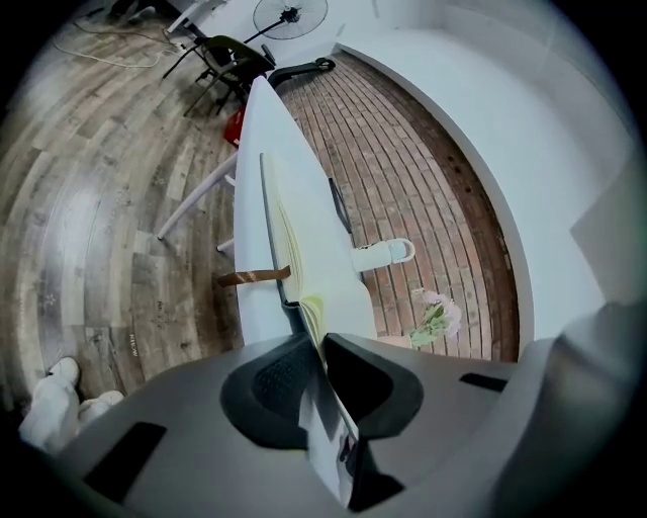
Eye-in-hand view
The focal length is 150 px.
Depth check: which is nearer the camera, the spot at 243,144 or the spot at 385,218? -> The spot at 243,144
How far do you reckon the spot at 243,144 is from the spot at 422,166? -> 33.2 inches
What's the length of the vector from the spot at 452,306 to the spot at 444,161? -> 28.4 inches
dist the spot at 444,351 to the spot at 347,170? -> 39.2 inches
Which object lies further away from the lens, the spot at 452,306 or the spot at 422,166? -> The spot at 422,166
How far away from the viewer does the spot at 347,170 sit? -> 29.6 inches
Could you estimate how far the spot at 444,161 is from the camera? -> 22.7 inches
